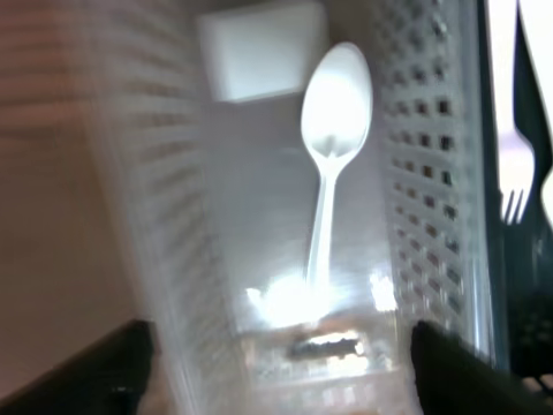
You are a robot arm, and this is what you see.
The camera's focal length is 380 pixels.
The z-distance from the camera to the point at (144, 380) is 9.2 cm.
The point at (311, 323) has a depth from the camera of 24.5 cm.
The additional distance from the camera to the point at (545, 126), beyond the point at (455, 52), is 8.0 cm.
